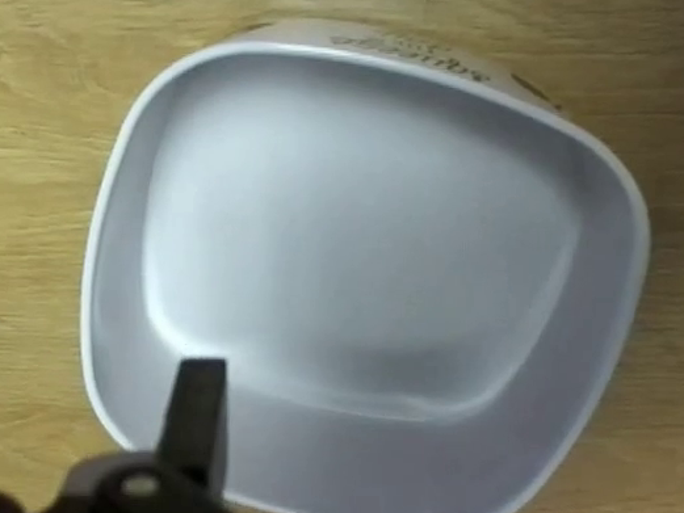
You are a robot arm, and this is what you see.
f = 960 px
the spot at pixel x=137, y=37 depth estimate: 344 millimetres
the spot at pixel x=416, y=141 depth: 350 millimetres
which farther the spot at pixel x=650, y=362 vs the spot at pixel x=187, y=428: the spot at pixel x=650, y=362
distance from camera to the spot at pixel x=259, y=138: 353 millimetres
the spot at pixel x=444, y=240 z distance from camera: 367 millimetres
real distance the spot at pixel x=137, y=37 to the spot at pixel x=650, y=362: 236 millimetres
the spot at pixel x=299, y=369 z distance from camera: 398 millimetres
